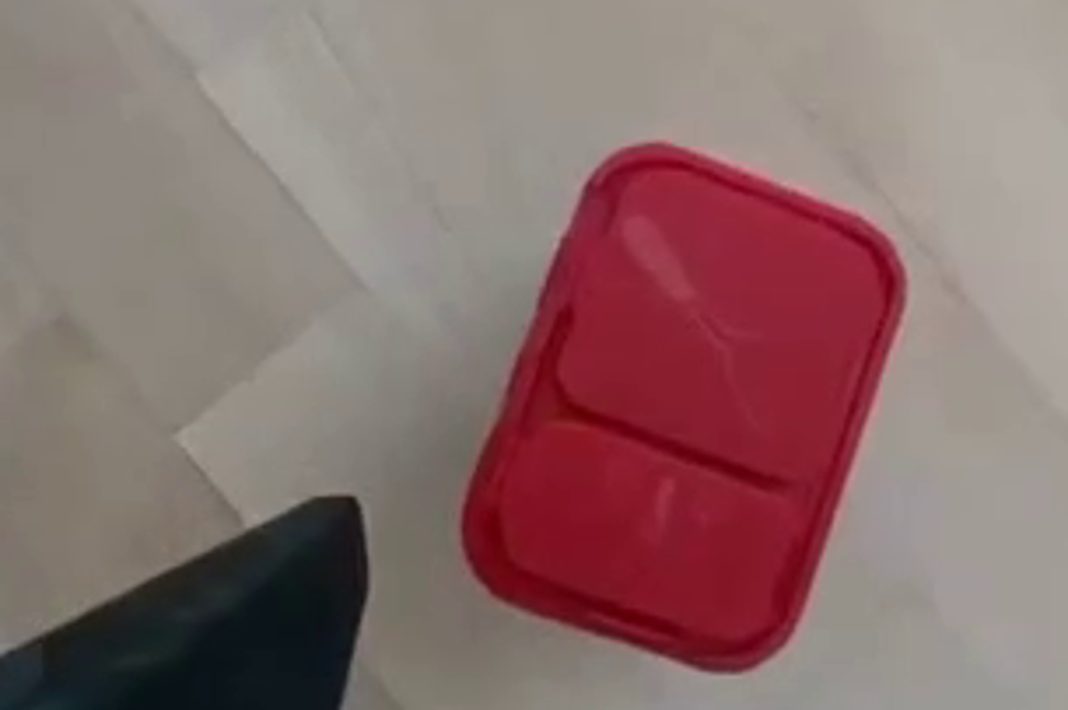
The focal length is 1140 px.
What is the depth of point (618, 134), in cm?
23.8
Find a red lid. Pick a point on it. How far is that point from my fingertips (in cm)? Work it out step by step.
Where the fingertips would meet: pixel (769, 557), depth ≈ 10.9 cm
Red lid: pixel (723, 292), depth ≈ 15.5 cm
Forward = object depth − fingertip depth = 15.5 − 10.9 = 4.6 cm
Right of the fingertips ≈ -0.2 cm
Down from the fingertips ≈ -2.8 cm
Distance = √(forward² + right² + down²) = √(4.6² + (-0.2)² + (-2.8)²) = 5.4 cm
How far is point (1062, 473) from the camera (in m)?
0.245
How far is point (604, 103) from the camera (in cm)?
23.8
